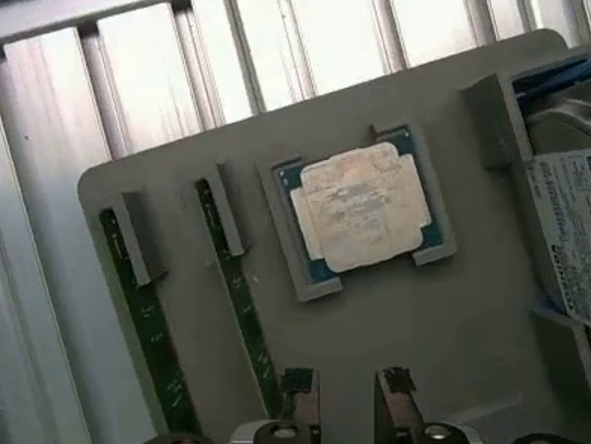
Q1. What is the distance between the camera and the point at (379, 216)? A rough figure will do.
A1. 23 centimetres

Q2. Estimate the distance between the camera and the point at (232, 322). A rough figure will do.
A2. 24 centimetres

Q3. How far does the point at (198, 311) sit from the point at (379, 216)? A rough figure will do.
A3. 8 centimetres

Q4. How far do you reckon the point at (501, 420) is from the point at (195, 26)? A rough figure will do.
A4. 21 centimetres

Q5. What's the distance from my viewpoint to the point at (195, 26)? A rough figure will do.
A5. 24 centimetres

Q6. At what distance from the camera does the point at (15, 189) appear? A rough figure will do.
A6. 24 centimetres

